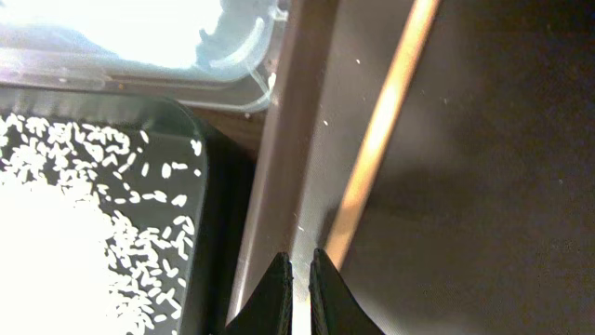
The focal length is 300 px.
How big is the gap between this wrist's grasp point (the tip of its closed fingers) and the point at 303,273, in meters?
0.025

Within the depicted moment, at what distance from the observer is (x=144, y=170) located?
0.153 meters

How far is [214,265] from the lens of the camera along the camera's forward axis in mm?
107

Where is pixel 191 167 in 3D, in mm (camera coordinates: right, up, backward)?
(-49, -1, -143)

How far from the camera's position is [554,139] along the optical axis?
0.308 feet

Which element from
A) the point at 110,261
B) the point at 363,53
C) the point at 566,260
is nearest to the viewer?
the point at 566,260

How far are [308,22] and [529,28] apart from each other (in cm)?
7.7

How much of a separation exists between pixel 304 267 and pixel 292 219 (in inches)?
0.76

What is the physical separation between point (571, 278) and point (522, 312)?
0.056ft

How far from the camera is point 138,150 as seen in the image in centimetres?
15.6

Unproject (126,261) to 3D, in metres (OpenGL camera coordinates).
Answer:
(-0.085, -0.049, -0.152)

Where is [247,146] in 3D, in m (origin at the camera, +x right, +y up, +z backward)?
(-0.021, 0.009, -0.134)

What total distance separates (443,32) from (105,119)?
0.166m

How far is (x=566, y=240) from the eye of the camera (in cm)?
9.0

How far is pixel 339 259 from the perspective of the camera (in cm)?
11.4

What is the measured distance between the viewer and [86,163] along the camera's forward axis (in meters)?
0.169

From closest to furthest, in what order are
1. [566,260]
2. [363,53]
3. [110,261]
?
1. [566,260]
2. [363,53]
3. [110,261]

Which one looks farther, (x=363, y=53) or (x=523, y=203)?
(x=363, y=53)

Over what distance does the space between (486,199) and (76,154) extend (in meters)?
0.204

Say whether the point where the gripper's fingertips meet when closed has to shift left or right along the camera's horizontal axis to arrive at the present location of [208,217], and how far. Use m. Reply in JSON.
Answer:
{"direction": "left", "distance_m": 0.027}

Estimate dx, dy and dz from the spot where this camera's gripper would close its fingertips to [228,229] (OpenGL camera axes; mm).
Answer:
(-25, 11, -19)

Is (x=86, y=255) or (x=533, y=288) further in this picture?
(x=86, y=255)

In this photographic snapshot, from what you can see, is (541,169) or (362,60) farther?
(362,60)

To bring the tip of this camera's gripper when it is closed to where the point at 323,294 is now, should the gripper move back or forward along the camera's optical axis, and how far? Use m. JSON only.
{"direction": "back", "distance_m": 0.023}

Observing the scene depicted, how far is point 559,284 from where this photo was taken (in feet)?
0.295

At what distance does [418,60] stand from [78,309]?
0.206 m

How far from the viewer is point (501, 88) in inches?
3.95
